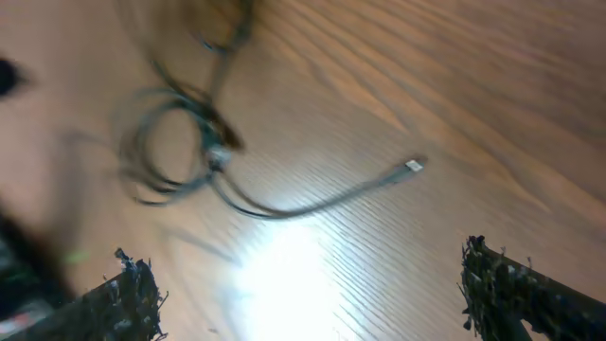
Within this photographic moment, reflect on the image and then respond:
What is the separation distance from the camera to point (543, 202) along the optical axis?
7.92 inches

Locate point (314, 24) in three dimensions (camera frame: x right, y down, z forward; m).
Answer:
(0.013, -0.125, 0.264)

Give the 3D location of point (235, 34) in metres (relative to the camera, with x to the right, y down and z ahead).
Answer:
(-0.063, -0.130, 0.295)

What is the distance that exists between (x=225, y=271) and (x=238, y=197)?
0.074 metres

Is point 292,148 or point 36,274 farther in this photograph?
point 36,274

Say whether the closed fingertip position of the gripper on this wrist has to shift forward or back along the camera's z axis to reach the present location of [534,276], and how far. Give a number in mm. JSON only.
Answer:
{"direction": "back", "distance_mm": 24}

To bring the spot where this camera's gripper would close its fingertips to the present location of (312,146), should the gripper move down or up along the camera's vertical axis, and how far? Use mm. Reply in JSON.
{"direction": "up", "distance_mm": 54}

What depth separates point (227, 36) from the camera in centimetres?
29.9

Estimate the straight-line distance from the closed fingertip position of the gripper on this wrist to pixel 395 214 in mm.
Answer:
161

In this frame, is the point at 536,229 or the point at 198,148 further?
the point at 198,148

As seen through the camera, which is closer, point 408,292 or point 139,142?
point 408,292

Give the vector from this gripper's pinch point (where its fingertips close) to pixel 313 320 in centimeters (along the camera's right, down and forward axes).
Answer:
(1.2, 9.6, 16.9)

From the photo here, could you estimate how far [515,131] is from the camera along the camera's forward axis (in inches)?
8.16

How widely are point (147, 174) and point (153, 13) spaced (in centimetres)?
17.8

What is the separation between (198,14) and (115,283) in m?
0.306

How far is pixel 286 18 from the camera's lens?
274mm

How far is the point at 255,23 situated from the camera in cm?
28.7

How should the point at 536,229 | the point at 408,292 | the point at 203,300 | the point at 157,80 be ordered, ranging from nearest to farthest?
the point at 536,229 < the point at 408,292 < the point at 203,300 < the point at 157,80

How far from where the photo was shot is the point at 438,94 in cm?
22.6

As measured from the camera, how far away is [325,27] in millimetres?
260

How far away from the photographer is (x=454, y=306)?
0.222 m

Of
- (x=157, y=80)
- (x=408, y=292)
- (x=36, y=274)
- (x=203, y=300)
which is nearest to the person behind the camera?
(x=408, y=292)

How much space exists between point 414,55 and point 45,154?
1.556ft

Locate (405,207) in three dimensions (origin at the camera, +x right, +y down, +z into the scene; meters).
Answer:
(0.081, 0.030, 0.235)

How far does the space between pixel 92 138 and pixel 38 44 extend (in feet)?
0.576

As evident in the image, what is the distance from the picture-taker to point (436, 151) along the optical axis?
22.7cm

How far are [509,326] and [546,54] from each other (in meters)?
0.200
